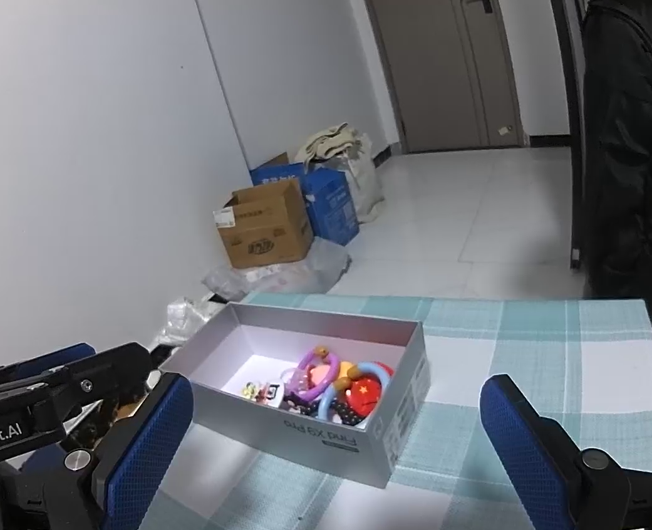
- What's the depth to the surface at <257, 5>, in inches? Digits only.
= 54.9
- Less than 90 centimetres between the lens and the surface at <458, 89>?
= No
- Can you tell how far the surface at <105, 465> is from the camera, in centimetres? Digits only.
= 6.4
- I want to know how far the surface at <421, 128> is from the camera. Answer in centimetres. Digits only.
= 245.0
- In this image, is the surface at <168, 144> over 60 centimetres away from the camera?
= Yes
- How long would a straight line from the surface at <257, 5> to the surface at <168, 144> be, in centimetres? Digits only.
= 82.6
